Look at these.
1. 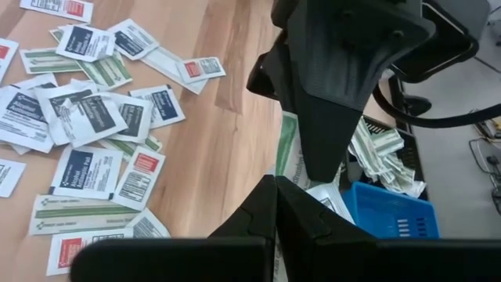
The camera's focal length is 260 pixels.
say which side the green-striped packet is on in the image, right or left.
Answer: left
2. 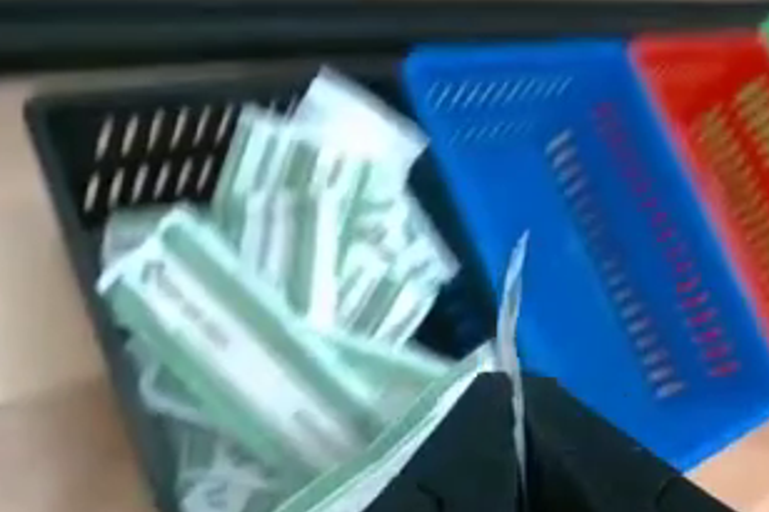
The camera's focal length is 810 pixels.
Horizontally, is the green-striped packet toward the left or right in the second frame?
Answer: left
